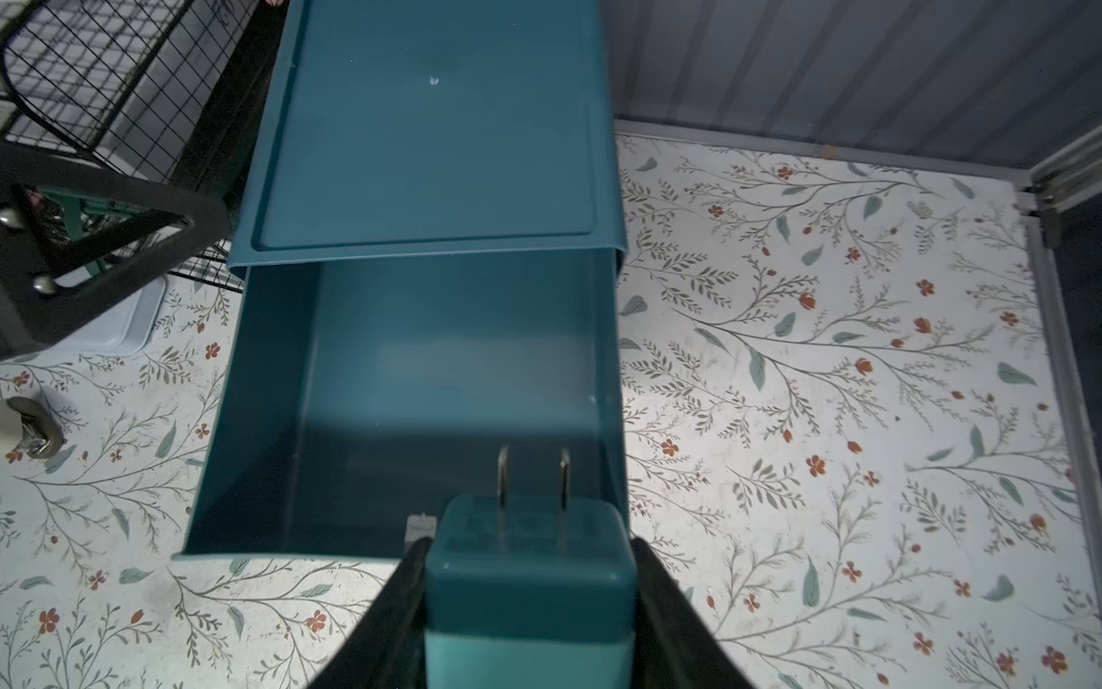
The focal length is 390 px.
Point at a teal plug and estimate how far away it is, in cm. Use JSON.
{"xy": [529, 595], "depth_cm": 6.6}
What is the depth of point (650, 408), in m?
0.369
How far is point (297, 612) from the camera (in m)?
0.334
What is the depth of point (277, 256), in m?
0.176
